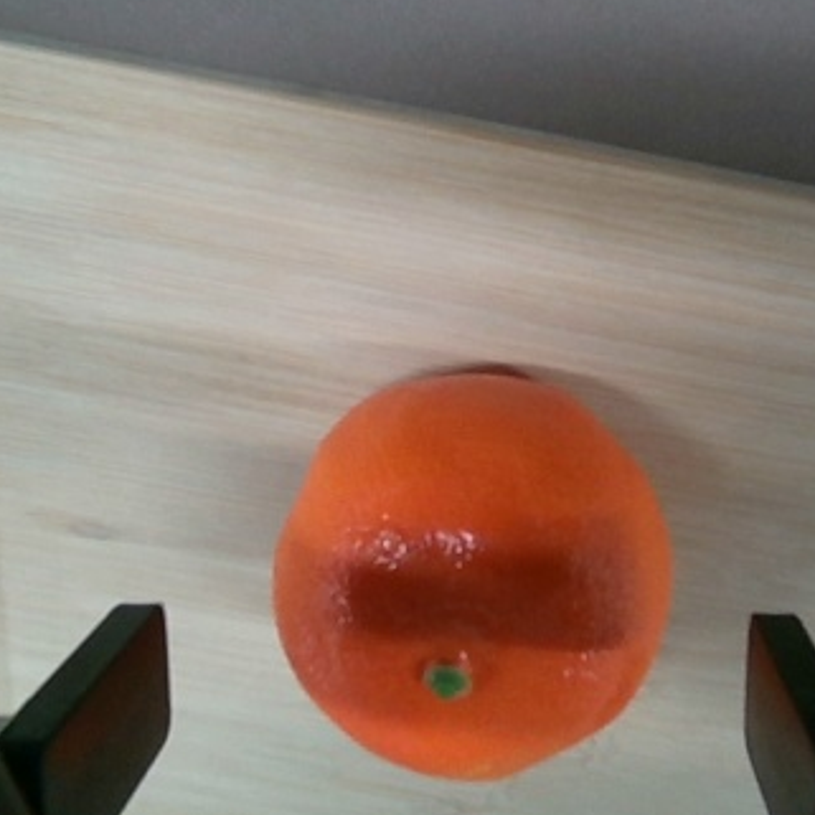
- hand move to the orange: 3 millimeters right / 20 millimeters up / 2 millimeters forward
